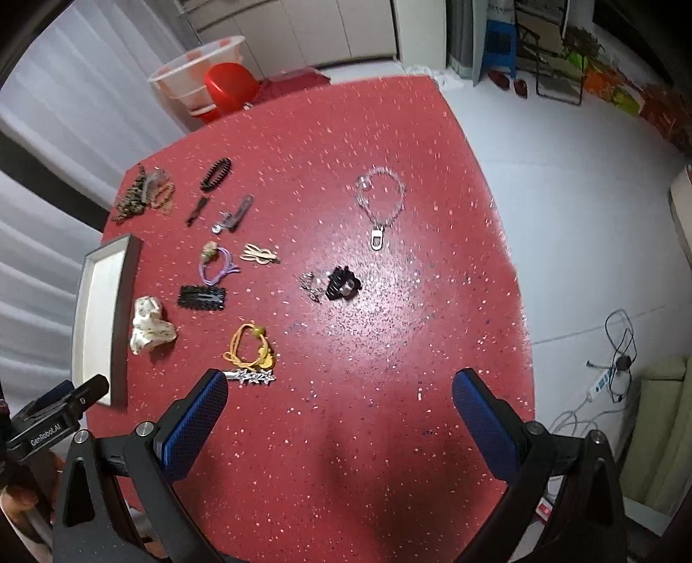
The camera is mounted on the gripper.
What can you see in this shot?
Hair ties, hair clips, a beaded loop with a metal clasp, a white-lined tray, a red table, gripper jaws, and a tub, chair and cables in the background.

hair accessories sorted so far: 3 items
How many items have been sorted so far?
3 items have been sorted so far.

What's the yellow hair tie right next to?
It's next to a silvery clip on the red table.

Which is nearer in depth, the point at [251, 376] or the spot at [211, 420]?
The spot at [211, 420], I think.

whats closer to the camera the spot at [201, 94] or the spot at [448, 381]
The spot at [448, 381] is in front.

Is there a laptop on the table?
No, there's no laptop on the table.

